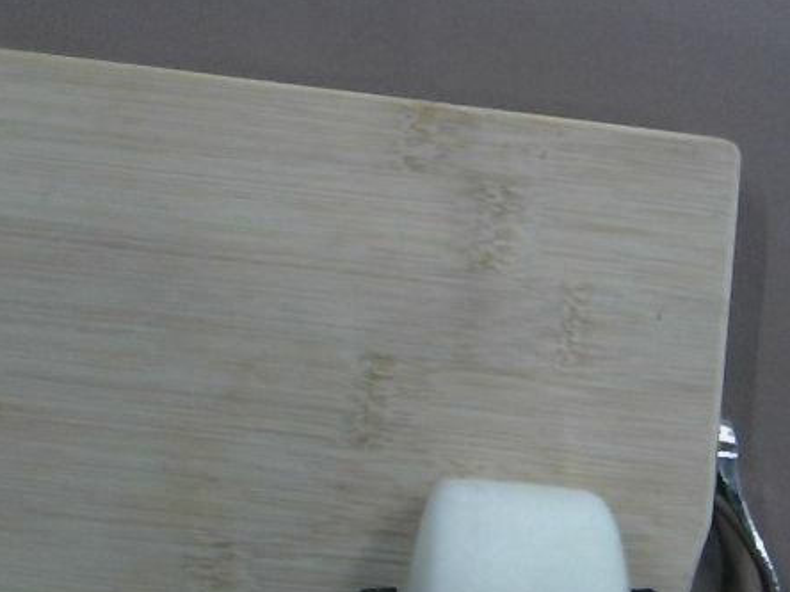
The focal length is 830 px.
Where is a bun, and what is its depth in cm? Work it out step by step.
Position in the image: (518, 546)
Edge pixels: (415, 547), (623, 547)
Span in the image = 623 − 415 = 208 px
Actual span ≈ 3.6 cm
Distance from the camera = focal length × actual span / span in the image = 830 × 3.6 / 208 = 14.4 cm
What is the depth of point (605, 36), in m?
0.20
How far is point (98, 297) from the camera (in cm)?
17.0
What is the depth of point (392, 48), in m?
0.19
